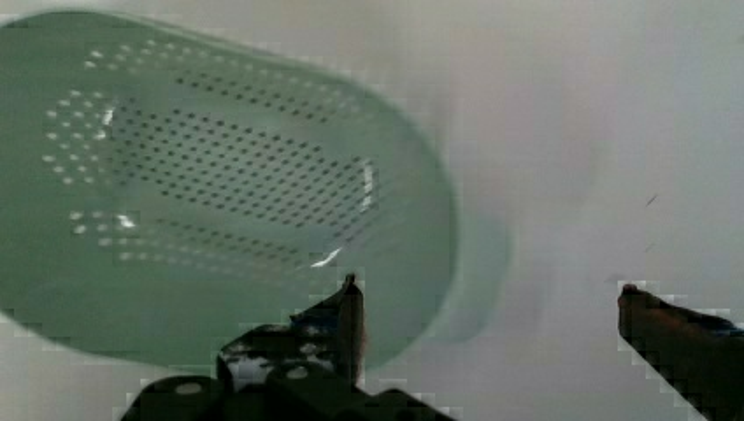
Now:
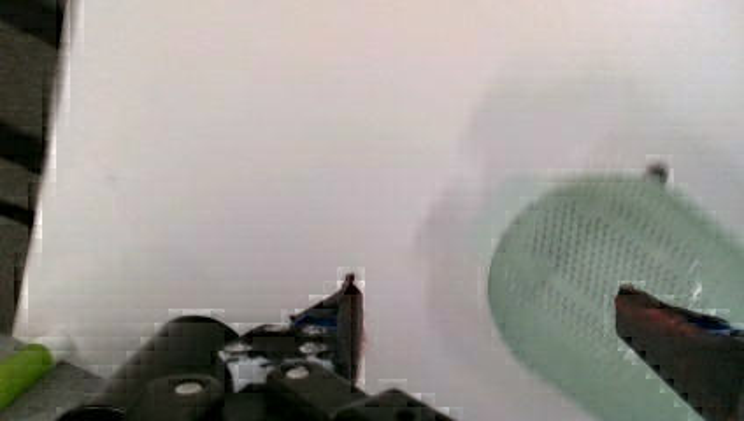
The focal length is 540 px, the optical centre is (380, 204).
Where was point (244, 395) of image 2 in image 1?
on the gripper
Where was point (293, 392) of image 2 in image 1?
on the gripper
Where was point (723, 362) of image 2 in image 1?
on the gripper
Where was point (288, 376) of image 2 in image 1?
on the gripper
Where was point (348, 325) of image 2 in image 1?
on the gripper
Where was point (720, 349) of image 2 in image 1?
on the gripper
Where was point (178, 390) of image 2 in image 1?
on the gripper
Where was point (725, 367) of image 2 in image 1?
on the gripper
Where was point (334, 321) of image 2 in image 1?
on the gripper
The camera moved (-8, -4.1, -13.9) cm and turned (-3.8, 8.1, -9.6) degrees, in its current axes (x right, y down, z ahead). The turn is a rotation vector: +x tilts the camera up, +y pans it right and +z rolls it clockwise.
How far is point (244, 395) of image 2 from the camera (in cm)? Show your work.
In image 1: it moves with the camera, so can't triangulate
Depth ≈ 10.2 cm
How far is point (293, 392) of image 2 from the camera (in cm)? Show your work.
In image 1: it moves with the camera, so can't triangulate
Depth ≈ 9.6 cm
